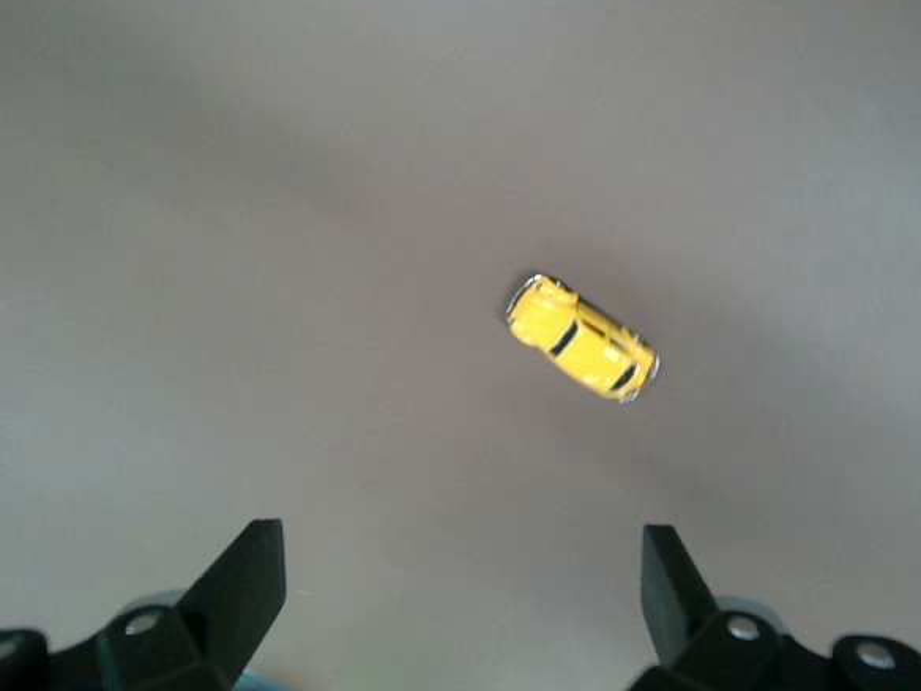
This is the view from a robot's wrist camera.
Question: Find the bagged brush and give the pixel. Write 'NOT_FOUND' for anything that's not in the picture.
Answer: NOT_FOUND

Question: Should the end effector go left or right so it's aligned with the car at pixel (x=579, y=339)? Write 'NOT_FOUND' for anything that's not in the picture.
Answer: right

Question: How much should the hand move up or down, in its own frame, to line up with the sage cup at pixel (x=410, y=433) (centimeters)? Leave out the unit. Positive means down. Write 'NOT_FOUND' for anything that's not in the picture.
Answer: NOT_FOUND

